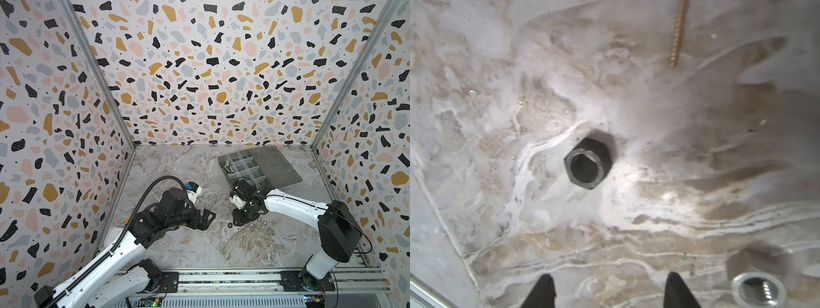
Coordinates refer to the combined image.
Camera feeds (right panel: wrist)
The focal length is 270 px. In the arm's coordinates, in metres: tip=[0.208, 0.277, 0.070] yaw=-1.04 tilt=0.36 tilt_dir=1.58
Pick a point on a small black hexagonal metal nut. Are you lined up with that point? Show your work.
Small black hexagonal metal nut: pixel (587, 164)
Spot straight below the gripper: (638, 205)
Error right in the image ≈ -0.024 m
Error up in the image ≈ 0.024 m
Image right, in the arm's axes = (cos(yaw), sin(yaw)) = (cos(-1.04), sin(-1.04)) = (0.506, -0.862)
Image up, in the arm's axes = (-sin(yaw), cos(yaw)) = (0.862, 0.506)
Move = error right × image right + error up × image up = -0.024 × (0.506, -0.862) + 0.024 × (0.862, 0.506) = (0.009, 0.033) m
Target = tip + move = (0.208, 0.277) + (0.009, 0.033) = (0.217, 0.310) m
Distance to move = √(0.009² + 0.033²) = 0.034 m
Lined up (within 0.02 m)? 0.034 ≥ 0.02, so no
